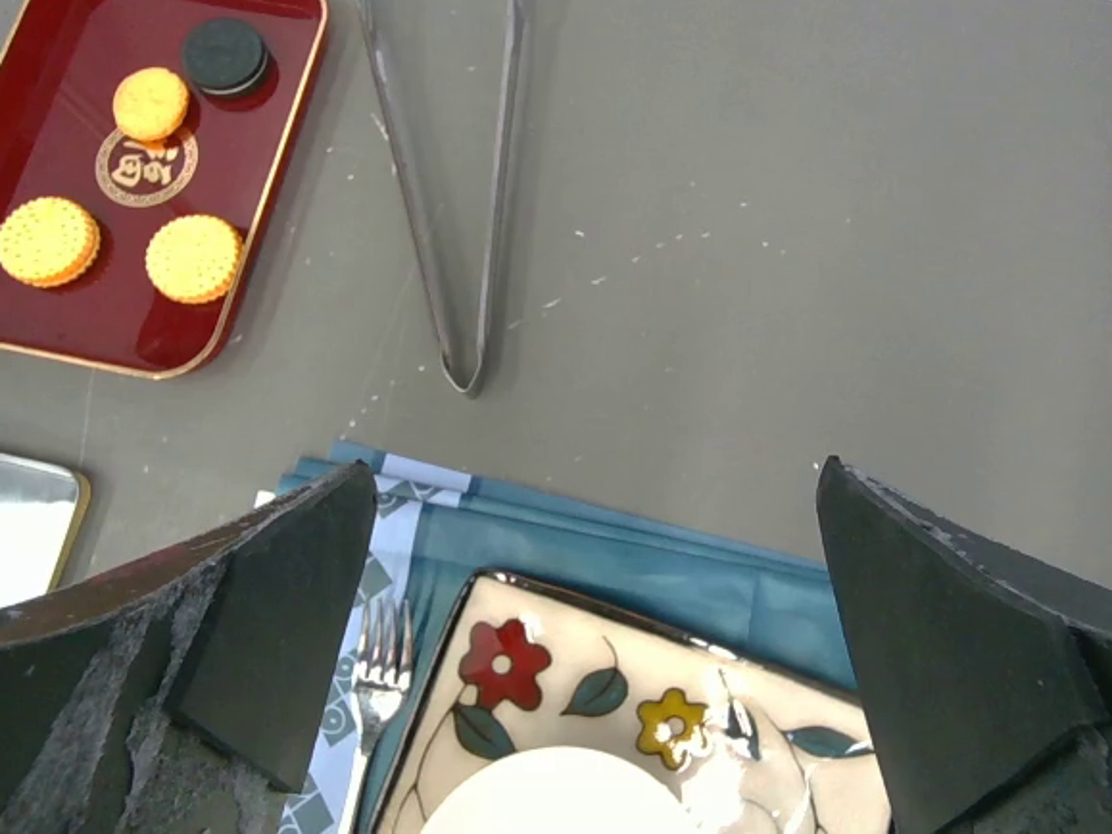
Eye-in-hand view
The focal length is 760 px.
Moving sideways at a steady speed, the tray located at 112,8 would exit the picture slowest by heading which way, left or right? right
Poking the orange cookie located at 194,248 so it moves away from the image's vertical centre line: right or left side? right
